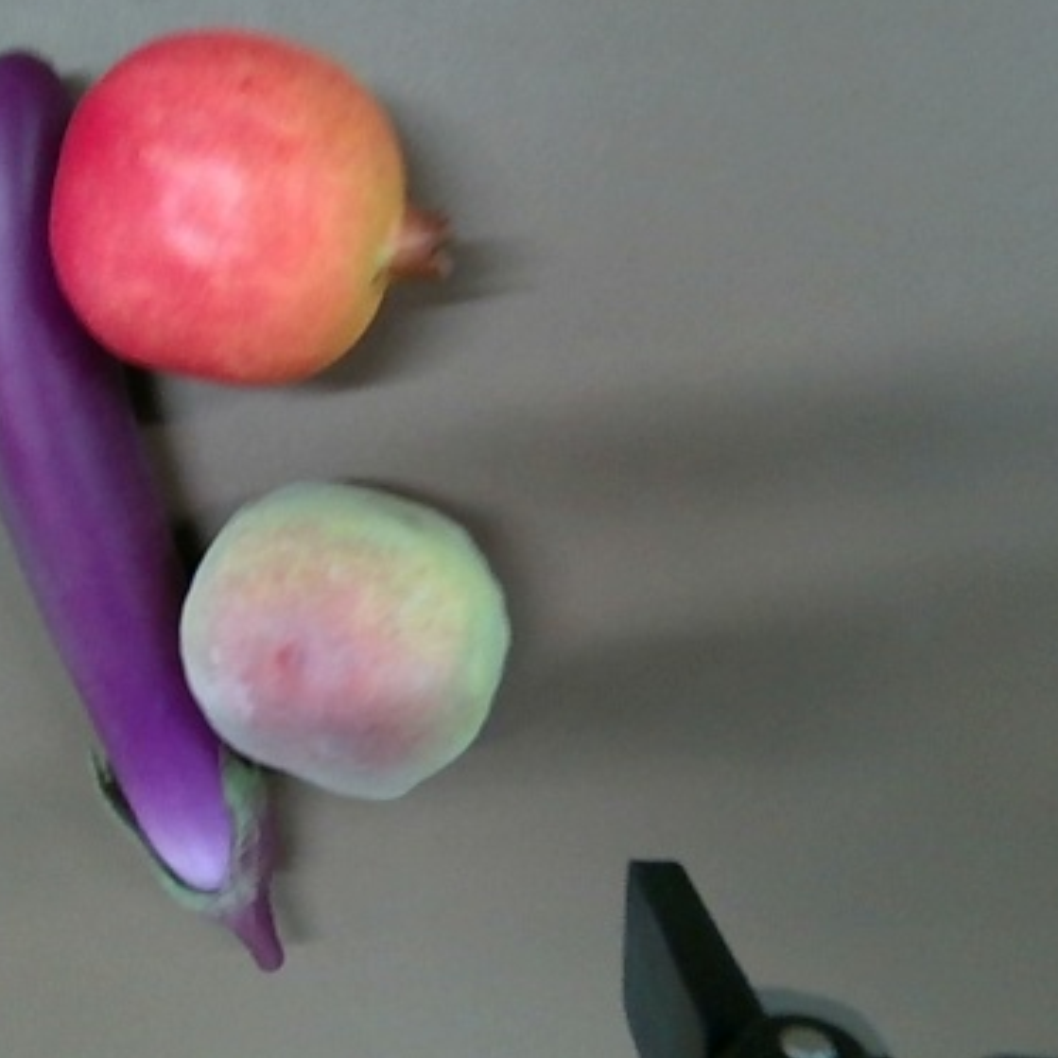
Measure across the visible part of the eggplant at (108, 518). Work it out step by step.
Physical size ≈ 3.9 cm
Opposite edges: (12, 546), (162, 504)
Size in the image = √((162 − 12)² + (546 − 504)²) = 156 px
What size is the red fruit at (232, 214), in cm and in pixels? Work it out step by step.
Physical size ≈ 7.4 cm
Opposite edges: (113, 69), (344, 350)
Size in the image = √((344 − 113)² + (350 − 69)²) = 364 px
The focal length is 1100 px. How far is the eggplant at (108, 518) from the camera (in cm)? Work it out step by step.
Depth = focal length × physical size ÷ size in the image = 1100 × 3.9 ÷ 156 = 27.5 cm
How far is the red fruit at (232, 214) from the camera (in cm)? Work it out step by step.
Depth = focal length × physical size ÷ size in the image = 1100 × 7.4 ÷ 364 = 22.4 cm
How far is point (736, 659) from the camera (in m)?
0.30
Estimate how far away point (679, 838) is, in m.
0.31
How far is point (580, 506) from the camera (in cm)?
29.7
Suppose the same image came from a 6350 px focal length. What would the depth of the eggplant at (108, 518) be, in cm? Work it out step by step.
Depth = focal length × physical size ÷ size in the image = 6350 × 3.9 ÷ 156 = 158.8 cm
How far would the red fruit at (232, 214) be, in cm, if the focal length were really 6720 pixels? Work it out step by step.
Depth = focal length × physical size ÷ size in the image = 6720 × 7.4 ÷ 364 = 136.6 cm
